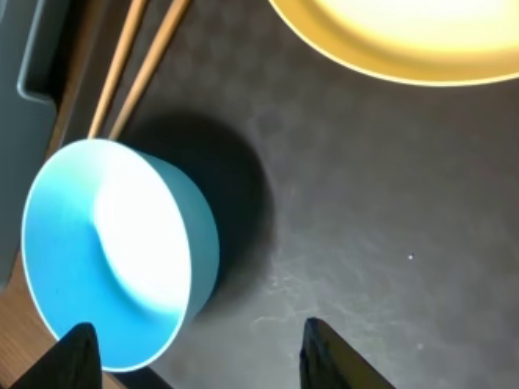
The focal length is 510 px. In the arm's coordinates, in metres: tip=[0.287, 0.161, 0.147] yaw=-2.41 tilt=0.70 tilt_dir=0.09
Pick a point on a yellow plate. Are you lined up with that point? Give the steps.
Yellow plate: at (414, 24)
Spot straight below the gripper: (391, 247)
Gap right in the picture ≈ 0.009 m
Gap up in the picture ≈ 0.097 m
Picture right, in the arm's axes = (cos(yaw), sin(yaw)) = (cos(-2.41), sin(-2.41)) = (-0.744, -0.668)
Picture up, in the arm's axes = (-sin(yaw), cos(yaw)) = (0.668, -0.744)
Move = gap right × picture right + gap up × picture up = 0.009 × (-0.744, -0.668) + 0.097 × (0.668, -0.744) = (0.058, -0.078) m
Goal = tip + move = (0.287, 0.161) + (0.058, -0.078) = (0.345, 0.083) m
Distance to move = √(0.058² + (-0.078)²) = 0.097 m
Lined up (within 0.02 m)? 0.097 ≥ 0.02, so no
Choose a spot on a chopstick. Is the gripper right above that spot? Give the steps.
Chopstick: at (170, 16)
Spot straight below the gripper: (391, 247)
Gap right in the picture ≈ -0.122 m
Gap up in the picture ≈ 0.120 m
Picture right, in the arm's axes = (cos(yaw), sin(yaw)) = (cos(-2.41), sin(-2.41)) = (-0.744, -0.668)
Picture up, in the arm's axes = (-sin(yaw), cos(yaw)) = (0.668, -0.744)
Move = gap right × picture right + gap up × picture up = -0.122 × (-0.744, -0.668) + 0.120 × (0.668, -0.744) = (0.171, -0.008) m
Goal = tip + move = (0.287, 0.161) + (0.171, -0.008) = (0.458, 0.153) m
Distance to move = √(0.171² + (-0.008)²) = 0.171 m
Lined up (within 0.02 m)? 0.171 ≥ 0.02, so no
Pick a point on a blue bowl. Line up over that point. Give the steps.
Blue bowl: at (118, 251)
Spot straight below the gripper: (391, 247)
Gap right in the picture ≈ -0.165 m
Gap up in the picture ≈ -0.020 m
Picture right, in the arm's axes = (cos(yaw), sin(yaw)) = (cos(-2.41), sin(-2.41)) = (-0.744, -0.668)
Picture up, in the arm's axes = (-sin(yaw), cos(yaw)) = (0.668, -0.744)
Move = gap right × picture right + gap up × picture up = -0.165 × (-0.744, -0.668) + (-0.020) × (0.668, -0.744) = (0.109, 0.125) m
Goal = tip + move = (0.287, 0.161) + (0.109, 0.125) = (0.396, 0.286) m
Distance to move = √(0.109² + 0.125²) = 0.166 m
Already lined up (within 0.02 m)? 0.166 ≥ 0.02, so no
